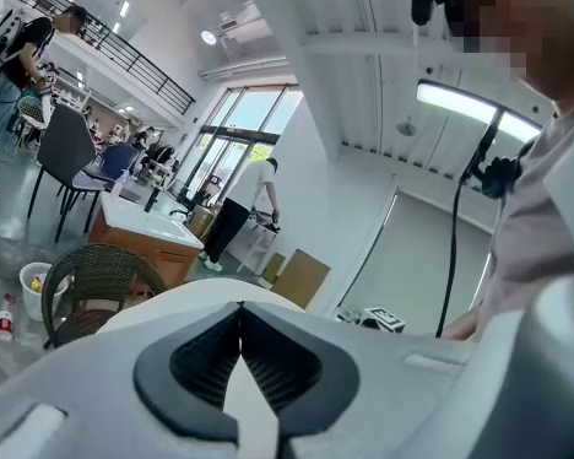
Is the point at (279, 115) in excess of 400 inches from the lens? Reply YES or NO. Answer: NO
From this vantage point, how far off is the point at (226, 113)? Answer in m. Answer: ~4.963 meters
